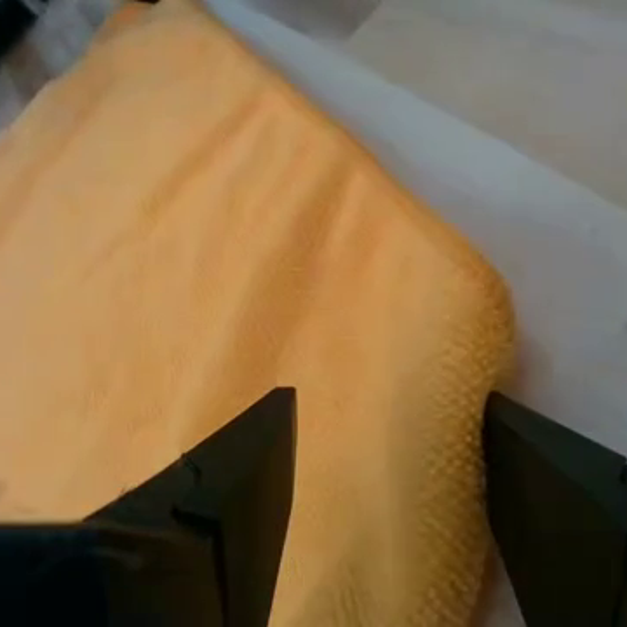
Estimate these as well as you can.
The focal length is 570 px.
### How far am I from the orange cloth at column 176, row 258, measured at the fingertips? Use a full sentence.
The straight-line distance between the gripper tips and the orange cloth is 116 mm.

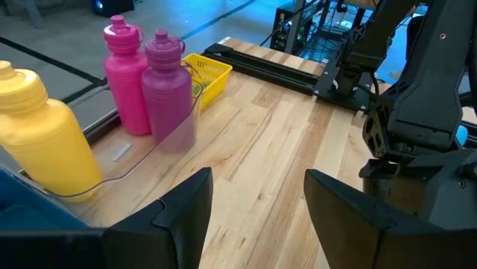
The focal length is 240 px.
### How far am I from the magenta bottle at column 127, row 60, measured at the fingertips? Use a full sentence.
The straight-line distance between the gripper tips and the magenta bottle at column 127, row 60 is 329 mm.

